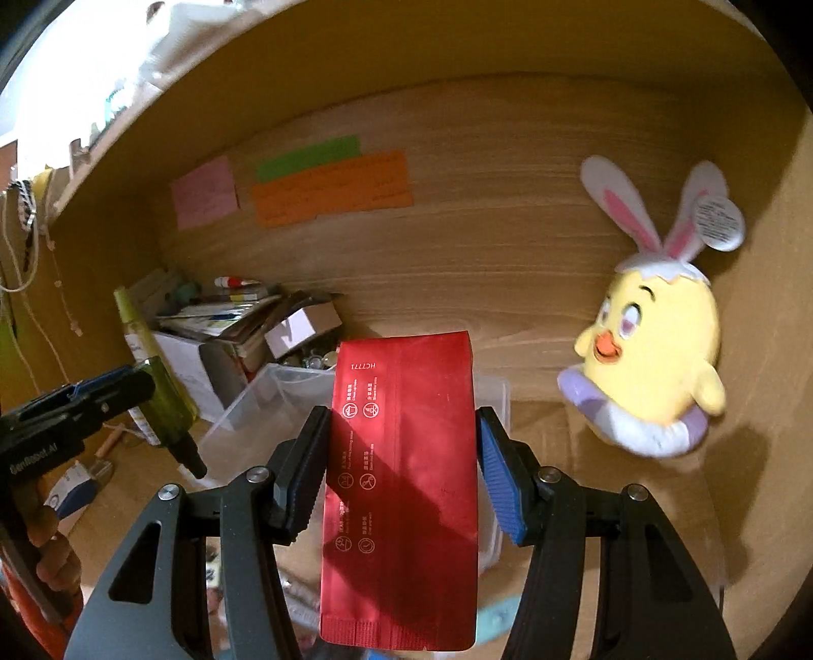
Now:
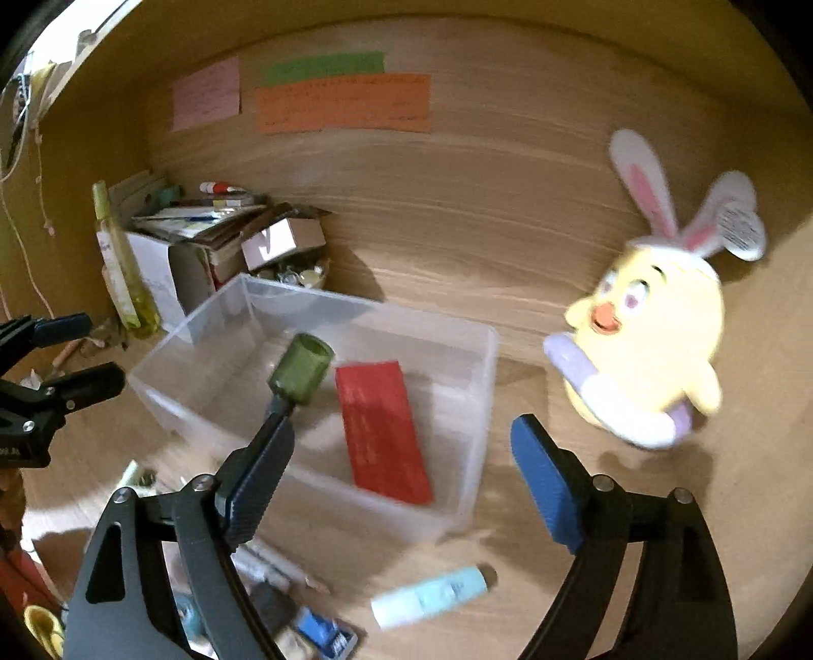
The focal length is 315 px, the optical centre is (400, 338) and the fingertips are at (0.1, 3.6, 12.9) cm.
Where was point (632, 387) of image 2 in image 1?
[641, 404]
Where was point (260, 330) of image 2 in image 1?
[294, 411]
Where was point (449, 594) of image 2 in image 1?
[497, 622]
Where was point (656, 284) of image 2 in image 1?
[646, 303]
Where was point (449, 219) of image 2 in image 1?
[448, 282]
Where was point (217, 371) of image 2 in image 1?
[259, 452]
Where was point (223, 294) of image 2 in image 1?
[256, 384]
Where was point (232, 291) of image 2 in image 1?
[264, 380]
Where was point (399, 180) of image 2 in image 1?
[396, 255]
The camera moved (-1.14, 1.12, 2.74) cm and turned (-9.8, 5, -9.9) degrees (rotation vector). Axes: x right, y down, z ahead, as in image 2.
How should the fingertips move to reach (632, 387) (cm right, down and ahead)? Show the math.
In image 1: (641, 404)
Lens distortion: large, but it mostly cancels out here
Without the rotation = (641, 404) rotated by (9.8, -5, 9.9) degrees = (585, 382)
Shift in x = 585 - 632 = -47 px
Pixels from centre = 585 - 400 = 185 px
Depth = (focal length * move right - pixels from centre * move ahead) / shift = (315 * (-1.14) - 185 * 2.74) / (-47) = (-359.1 - 506.9) / (-47) = -866 / (-47) = 18.4 cm
Right of the camera: about 17.2 cm
Down from the camera: about 3.7 cm
From the fingertips = (right, down, depth) - fingertips = (17.2, 3.7, 18.4) - (0.1, 3.6, 12.9) = (17.1, 0.1, 5.5) cm
If I closed now, would that point be between the fingertips? no
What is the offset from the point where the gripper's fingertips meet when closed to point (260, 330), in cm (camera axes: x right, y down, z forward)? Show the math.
In image 1: (294, 411)
Lens distortion: small
Without the rotation = (294, 411) rotated by (9.8, -5, 9.9) degrees = (258, 336)
Shift in y = 336 - 330 = 6 px, too small to triangulate
Estimated depth: about 32.8 cm
Right of the camera: about -15.6 cm
Down from the camera: about -0.9 cm
From the fingertips = (right, down, depth) - fingertips = (-15.6, -0.9, 32.8) - (0.1, 3.6, 12.9) = (-15.7, -4.5, 19.9) cm
If I closed now, would that point be between the fingertips? no
